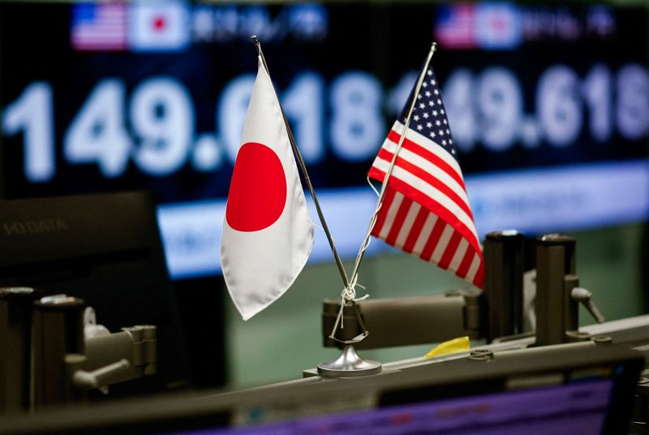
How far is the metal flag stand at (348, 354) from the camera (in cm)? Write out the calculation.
Opposite edges: (252, 38), (376, 372)
Physical span ~ 36.8 cm
Span in the image = sqrt((376 - 252)**2 + (372 - 38)**2) = 356 px
Focal length ~ 2480 px
Distance from the camera = focal length * physical span / span in the image = 2480 * 36.8 / 356 = 256.4 cm
